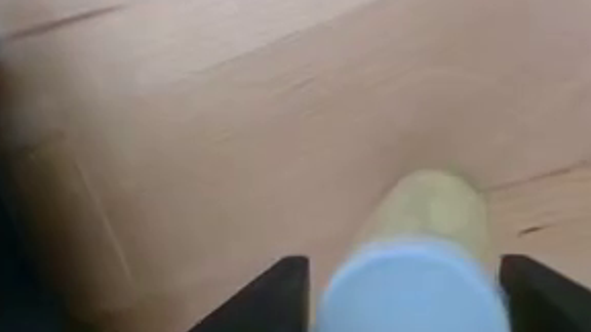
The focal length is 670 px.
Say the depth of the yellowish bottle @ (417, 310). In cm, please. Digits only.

8.5

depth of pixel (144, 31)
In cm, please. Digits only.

15.5

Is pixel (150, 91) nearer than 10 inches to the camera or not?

Yes

